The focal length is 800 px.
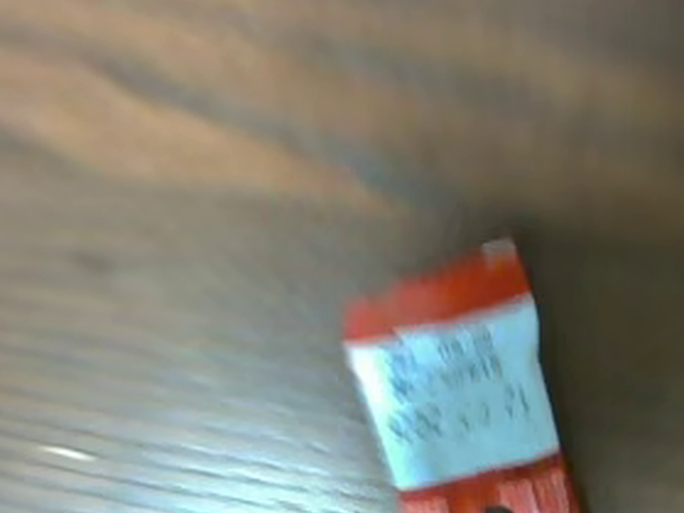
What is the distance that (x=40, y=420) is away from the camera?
151 mm

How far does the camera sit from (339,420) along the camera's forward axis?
0.142 metres

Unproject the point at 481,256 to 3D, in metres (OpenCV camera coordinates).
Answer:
(0.025, 0.000, 0.140)

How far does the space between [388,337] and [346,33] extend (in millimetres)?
57

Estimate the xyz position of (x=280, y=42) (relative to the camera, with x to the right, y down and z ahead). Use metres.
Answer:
(-0.011, -0.039, 0.151)

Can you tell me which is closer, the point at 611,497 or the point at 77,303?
the point at 611,497

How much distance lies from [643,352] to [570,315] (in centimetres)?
1.4

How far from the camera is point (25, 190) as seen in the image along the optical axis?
6.16 inches

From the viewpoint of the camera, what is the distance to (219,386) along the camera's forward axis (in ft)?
0.480

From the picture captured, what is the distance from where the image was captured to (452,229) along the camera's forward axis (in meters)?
0.142

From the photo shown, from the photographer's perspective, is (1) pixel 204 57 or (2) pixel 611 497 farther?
(1) pixel 204 57

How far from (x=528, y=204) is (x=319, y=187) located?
0.124 ft

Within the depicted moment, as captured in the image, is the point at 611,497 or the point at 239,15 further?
the point at 239,15

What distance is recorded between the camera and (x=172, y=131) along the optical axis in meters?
0.153

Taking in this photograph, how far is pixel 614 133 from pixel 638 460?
0.057 m

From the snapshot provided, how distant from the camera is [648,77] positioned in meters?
0.139

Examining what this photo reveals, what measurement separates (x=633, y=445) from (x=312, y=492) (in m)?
0.057

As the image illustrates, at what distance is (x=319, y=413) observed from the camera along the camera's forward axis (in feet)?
0.468

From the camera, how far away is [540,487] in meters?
0.130

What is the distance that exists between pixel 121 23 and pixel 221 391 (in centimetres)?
7.2

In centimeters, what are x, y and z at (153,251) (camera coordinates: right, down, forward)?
(-3.4, -0.1, 15.1)
